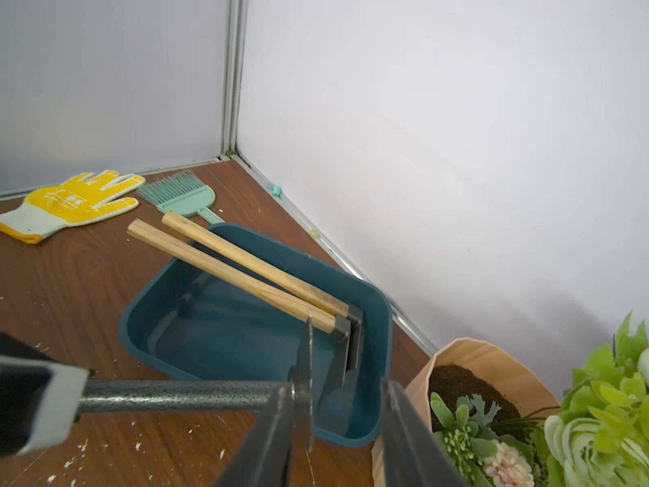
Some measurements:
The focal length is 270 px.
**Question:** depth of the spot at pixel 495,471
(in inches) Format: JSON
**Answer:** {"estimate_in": 8.9}

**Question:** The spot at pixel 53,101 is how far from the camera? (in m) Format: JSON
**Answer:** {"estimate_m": 0.483}

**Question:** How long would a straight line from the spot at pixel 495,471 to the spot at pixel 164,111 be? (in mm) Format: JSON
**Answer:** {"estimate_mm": 780}

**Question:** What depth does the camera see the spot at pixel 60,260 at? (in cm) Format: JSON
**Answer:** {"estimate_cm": 44.2}

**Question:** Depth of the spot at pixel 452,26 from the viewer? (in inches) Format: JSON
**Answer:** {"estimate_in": 14.4}

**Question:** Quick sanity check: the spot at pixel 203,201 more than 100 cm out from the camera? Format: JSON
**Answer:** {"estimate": false}

